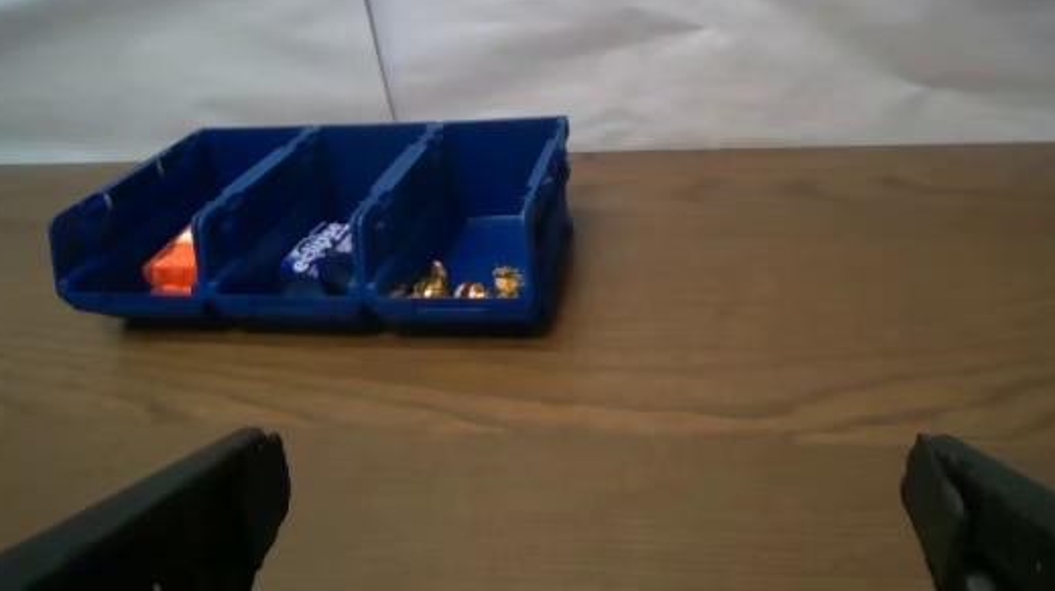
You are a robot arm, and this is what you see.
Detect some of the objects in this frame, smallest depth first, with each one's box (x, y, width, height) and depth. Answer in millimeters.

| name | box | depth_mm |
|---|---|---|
| blue plastic bin | [195, 124, 236, 197] | 408 |
| orange wrapped snack | [144, 225, 53, 72] | 411 |
| blue plastic bin | [49, 128, 252, 189] | 419 |
| gold wrapped candy | [413, 260, 36, 39] | 419 |
| gold wrapped candy | [494, 266, 28, 33] | 423 |
| blue snack package | [278, 221, 76, 76] | 428 |
| blue plastic bin | [362, 118, 209, 207] | 506 |

